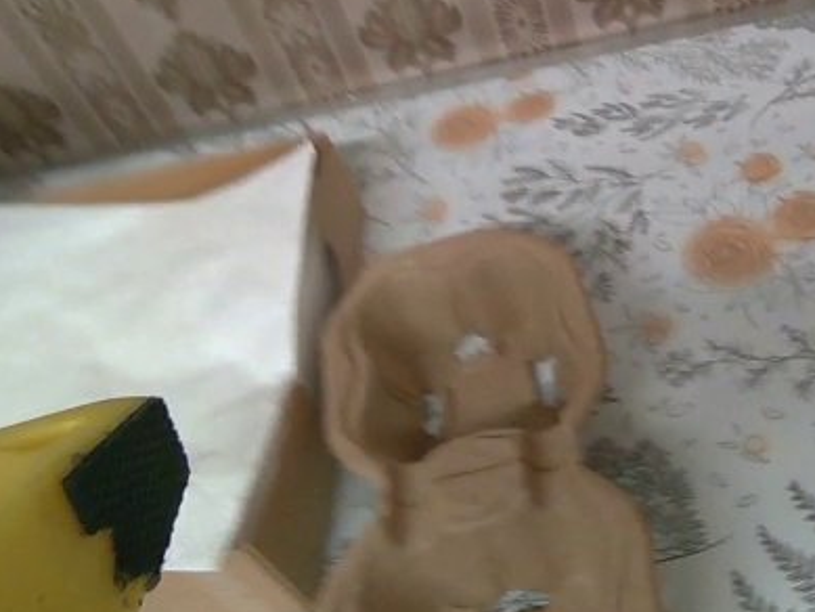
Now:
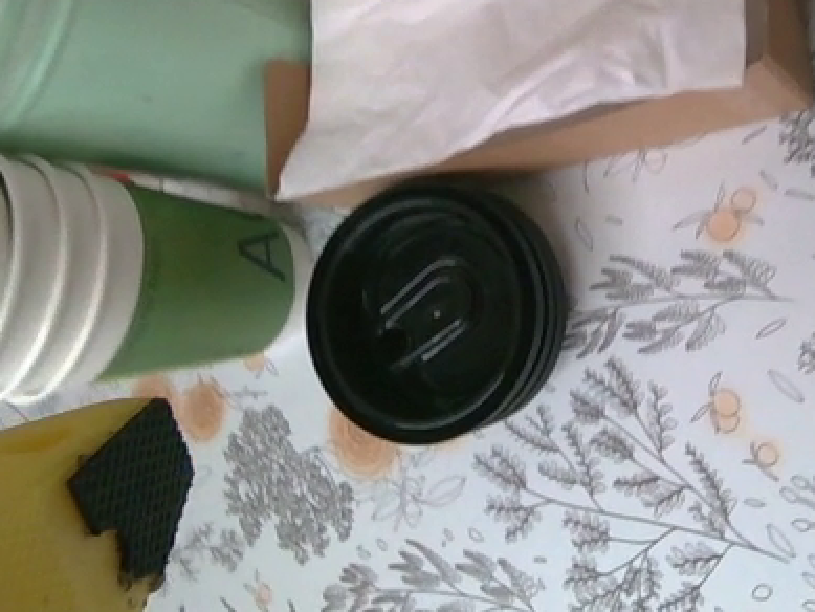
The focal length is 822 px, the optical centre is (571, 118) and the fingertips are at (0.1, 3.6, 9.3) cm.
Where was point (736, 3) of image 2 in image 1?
[237, 491]
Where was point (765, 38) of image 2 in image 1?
[254, 529]
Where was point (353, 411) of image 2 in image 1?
out of view
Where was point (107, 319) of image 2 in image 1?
out of view
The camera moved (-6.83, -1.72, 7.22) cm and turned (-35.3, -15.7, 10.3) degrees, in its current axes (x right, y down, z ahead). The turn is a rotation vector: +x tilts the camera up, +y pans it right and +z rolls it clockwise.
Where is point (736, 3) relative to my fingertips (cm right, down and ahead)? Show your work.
In image 1: (237, 491)
Lens distortion: small
Corrected for the turn = (237, 491) rotated by (35.3, 15.7, -10.3) degrees = (518, -19)
Parallax in x = 518 - 736 = -218 px
Pixels from centre = 518 - 571 = -53 px
Depth = (focal length × move right - pixels from centre × move ahead) / parallax = (822 × (-6.83) - (-53) × 7.22) / (-218) = (-5614.26 - (-382.66)) / (-218) = -5231.6 / (-218) = 24.0 cm
Right of the camera = (x - centre x) × depth / focal length = (736 - 571) × 24.0 / 822 = 4.8 cm
Down from the camera = (y - centre y) × depth / focal length = (3 - 118) × 24.0 / 822 = -3.4 cm
Offset = (right, down, depth) - fingertips = (4.8, -3.4, 24.0) - (0.1, 3.6, 9.3) = (4.7, -7.0, 14.7) cm
Between the fingers? no
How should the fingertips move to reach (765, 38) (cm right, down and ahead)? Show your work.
In image 1: (254, 529)
Lens distortion: small
Corrected for the turn = (254, 529) rotated by (35.3, 15.7, -10.3) degrees = (541, 8)
Parallax in x = 541 - 765 = -224 px
Pixels from centre = 541 - 571 = -30 px
Depth = (focal length × move right - pixels from centre × move ahead) / parallax = (822 × (-6.83) - (-30) × 7.22) / (-224) = (-5614.26 - (-216.6)) / (-224) = -5397.66 / (-224) = 24.1 cm
Right of the camera = (x - centre x) × depth / focal length = (765 - 571) × 24.1 / 822 = 5.7 cm
Down from the camera = (y - centre y) × depth / focal length = (38 - 118) × 24.1 / 822 = -2.3 cm
Offset = (right, down, depth) - fingertips = (5.7, -2.3, 24.1) - (0.1, 3.6, 9.3) = (5.6, -5.9, 14.8) cm
Between the fingers? no
